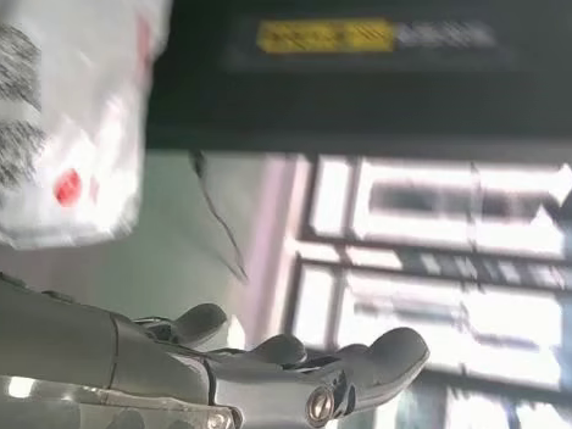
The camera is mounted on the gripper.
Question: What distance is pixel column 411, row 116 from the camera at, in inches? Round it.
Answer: 13 in

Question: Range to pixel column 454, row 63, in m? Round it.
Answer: 0.34 m

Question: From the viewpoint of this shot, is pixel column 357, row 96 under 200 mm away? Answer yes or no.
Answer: No

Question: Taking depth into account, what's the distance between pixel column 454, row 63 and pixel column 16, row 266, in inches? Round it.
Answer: 12 in

